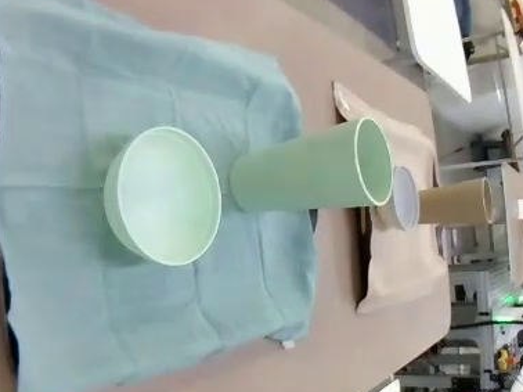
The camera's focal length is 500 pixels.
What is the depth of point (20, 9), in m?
0.351
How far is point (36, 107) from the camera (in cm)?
37.8
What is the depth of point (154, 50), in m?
0.483
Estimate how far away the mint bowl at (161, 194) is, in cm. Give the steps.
Physical size ~ 12.4 cm
Edges: (162, 126), (162, 263)
Size in pixels = 263 - 126 = 137 px
Distance = focal length * physical size / size in pixels = 500 * 12.4 / 137 = 45.3 cm
